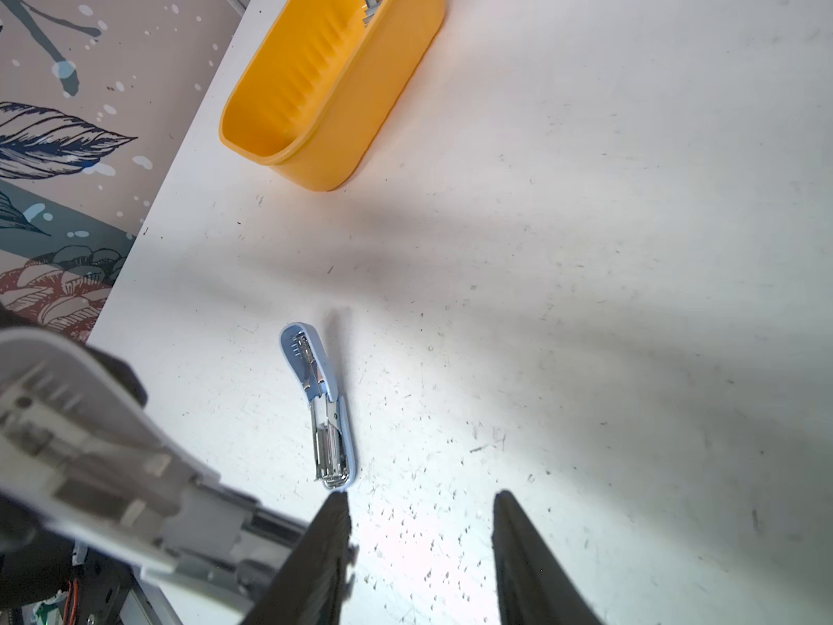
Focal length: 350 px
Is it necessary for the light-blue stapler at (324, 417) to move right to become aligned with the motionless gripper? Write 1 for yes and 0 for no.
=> 1
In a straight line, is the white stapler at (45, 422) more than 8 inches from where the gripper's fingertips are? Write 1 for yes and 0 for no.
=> 0
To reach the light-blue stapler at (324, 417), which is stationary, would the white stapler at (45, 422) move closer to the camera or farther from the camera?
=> farther
